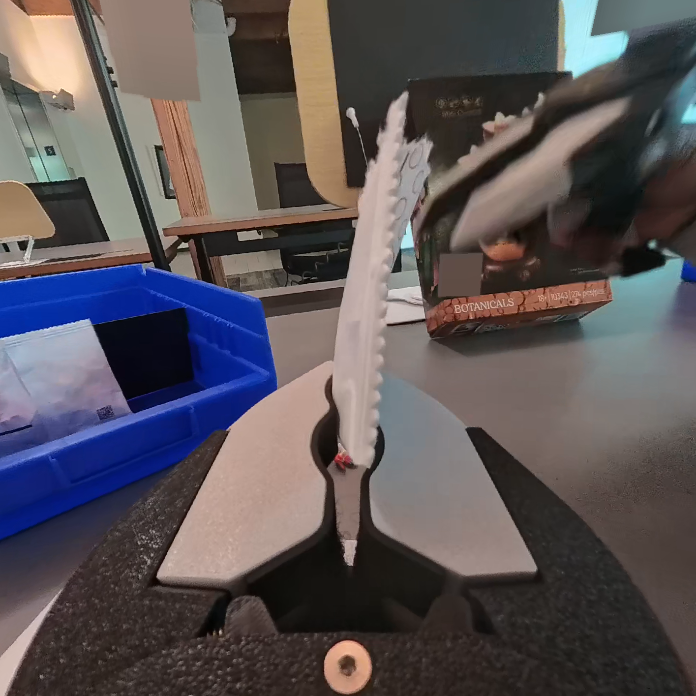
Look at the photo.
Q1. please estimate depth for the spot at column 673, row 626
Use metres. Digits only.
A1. 0.148

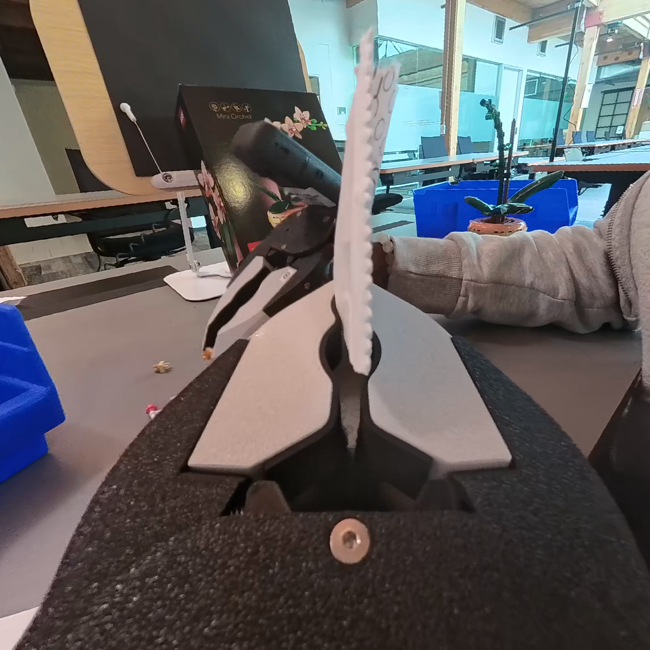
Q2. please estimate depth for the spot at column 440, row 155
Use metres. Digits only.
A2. 3.849

